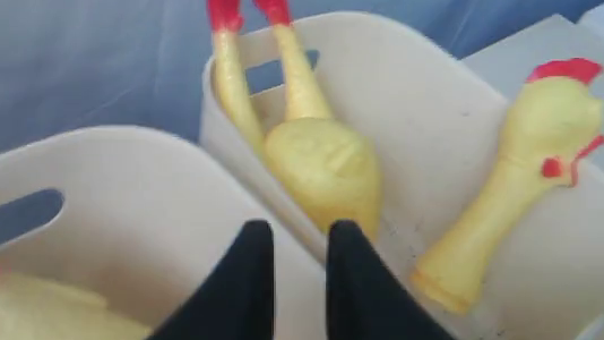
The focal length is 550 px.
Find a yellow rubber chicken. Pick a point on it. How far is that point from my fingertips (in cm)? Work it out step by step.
Where the fingertips would meet: at (304, 259), depth: about 12.0 cm
Yellow rubber chicken: at (553, 124), depth: about 31.9 cm
Ahead = object depth - fingertip depth = 31.9 - 12.0 = 19.9 cm
Right of the fingertips: about 14.5 cm
Down from the fingertips: about -2.4 cm
Total distance = sqrt(ahead^2 + right^2 + down^2) = sqrt(19.9^2 + 14.5^2 + (-2.4)^2) = 24.7 cm
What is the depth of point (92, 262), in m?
0.293
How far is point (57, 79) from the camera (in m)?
0.458
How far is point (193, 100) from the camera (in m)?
0.585
